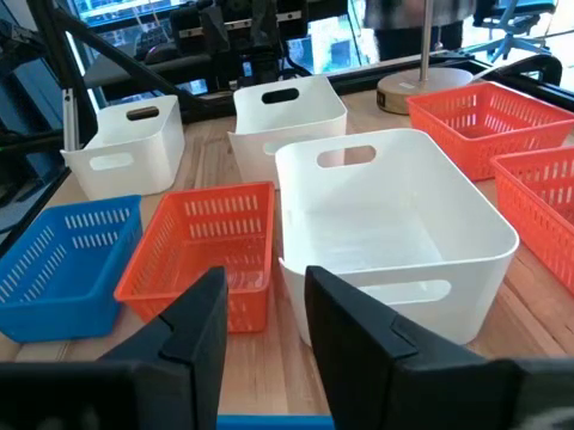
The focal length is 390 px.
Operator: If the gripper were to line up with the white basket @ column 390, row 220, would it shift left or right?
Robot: right
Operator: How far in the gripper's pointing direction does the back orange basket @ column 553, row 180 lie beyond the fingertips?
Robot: 237 millimeters
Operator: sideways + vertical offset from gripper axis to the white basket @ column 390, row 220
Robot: 144 millimeters to the right, 82 millimeters down
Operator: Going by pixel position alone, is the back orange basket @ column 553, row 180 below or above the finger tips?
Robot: above
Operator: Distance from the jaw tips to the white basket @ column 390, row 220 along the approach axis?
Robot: 263 millimeters
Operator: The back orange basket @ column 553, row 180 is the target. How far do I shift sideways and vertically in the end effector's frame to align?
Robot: 274 millimeters to the right, 35 millimeters down
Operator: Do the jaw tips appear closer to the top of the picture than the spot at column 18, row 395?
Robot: yes
